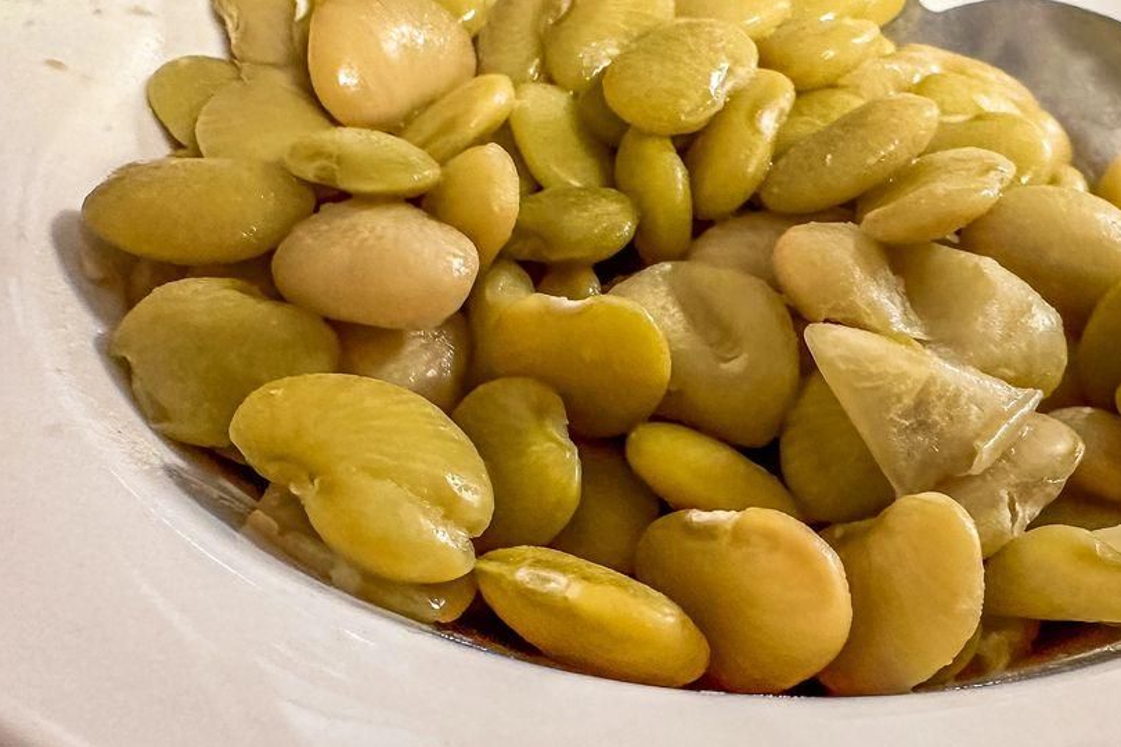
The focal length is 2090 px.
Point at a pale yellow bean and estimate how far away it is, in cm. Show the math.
Position in the image: (370, 472)
Endpoints: (252, 394), (471, 540)
Size in pixels = sqrt((471 - 252)**2 + (540 - 394)**2) = 263 px
Actual size ~ 2.2 cm
Depth = focal length * actual size / size in pixels = 2090 * 2.2 / 263 = 17.5 cm
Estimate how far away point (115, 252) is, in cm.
19.7
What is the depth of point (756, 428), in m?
0.197
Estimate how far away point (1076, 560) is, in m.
0.177
